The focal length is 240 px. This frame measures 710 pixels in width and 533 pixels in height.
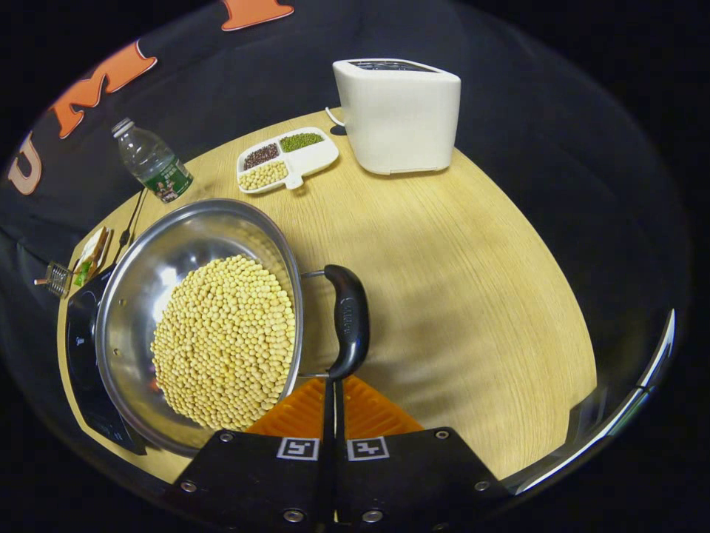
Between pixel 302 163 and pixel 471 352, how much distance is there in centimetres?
29.2

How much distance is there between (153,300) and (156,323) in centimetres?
3.1

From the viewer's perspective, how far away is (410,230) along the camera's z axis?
0.708 ft

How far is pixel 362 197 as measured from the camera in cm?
24.3

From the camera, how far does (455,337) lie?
164 millimetres

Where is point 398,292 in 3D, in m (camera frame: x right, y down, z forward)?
(0.035, 0.024, 0.187)

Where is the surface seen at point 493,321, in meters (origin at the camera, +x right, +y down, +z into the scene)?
(0.114, 0.049, 0.165)

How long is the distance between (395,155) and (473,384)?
0.25m

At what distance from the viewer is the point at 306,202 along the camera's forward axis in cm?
25.0

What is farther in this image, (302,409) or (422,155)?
(422,155)

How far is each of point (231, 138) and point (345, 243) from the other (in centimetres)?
50.1

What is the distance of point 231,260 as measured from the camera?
213 millimetres

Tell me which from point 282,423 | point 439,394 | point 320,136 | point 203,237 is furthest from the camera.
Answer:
point 320,136

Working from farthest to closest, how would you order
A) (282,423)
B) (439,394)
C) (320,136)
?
(320,136) > (439,394) > (282,423)

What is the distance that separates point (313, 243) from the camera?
22.1 cm

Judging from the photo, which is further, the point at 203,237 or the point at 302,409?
the point at 203,237

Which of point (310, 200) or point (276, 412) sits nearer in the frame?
point (276, 412)

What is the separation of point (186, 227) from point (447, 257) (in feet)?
0.85

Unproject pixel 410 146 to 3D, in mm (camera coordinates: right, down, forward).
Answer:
(59, -138, 209)

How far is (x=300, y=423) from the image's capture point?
79 mm

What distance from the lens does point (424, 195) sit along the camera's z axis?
0.24 metres

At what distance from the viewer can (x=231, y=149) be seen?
1.180 feet

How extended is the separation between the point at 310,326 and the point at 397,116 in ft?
0.74
